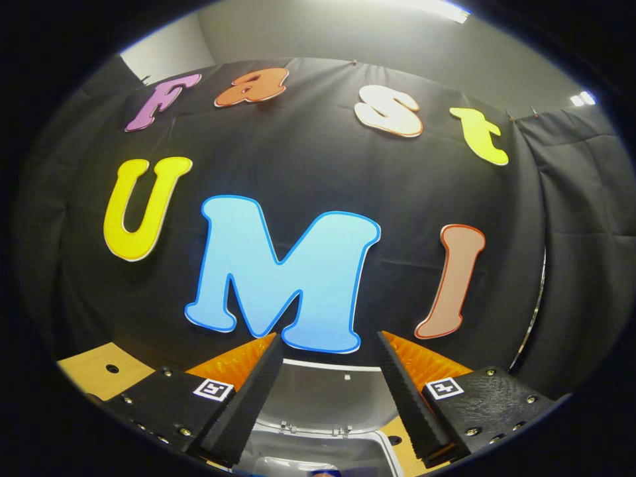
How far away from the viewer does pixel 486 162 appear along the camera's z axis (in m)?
0.40

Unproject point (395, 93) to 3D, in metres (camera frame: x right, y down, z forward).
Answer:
(0.212, -0.478, 0.434)

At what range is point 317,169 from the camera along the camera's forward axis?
0.38 m

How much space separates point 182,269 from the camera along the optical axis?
14.17 inches

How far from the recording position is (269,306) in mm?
337

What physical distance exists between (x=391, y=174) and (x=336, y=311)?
12.19 inches

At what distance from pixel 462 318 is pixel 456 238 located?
0.731 ft

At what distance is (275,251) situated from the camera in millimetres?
351

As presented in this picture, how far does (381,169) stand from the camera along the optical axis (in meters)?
0.39

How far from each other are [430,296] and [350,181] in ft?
0.99

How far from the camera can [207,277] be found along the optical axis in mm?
349

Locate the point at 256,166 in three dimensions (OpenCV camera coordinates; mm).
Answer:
(-124, -162, 385)

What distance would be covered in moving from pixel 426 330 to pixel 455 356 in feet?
0.55

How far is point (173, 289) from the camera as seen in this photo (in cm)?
35.7

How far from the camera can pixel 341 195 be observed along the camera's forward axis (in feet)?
1.23

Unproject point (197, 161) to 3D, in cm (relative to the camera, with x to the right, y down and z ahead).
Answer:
(-27.4, -19.8, 38.9)

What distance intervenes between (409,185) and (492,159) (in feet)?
1.07

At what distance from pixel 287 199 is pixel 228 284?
0.20m
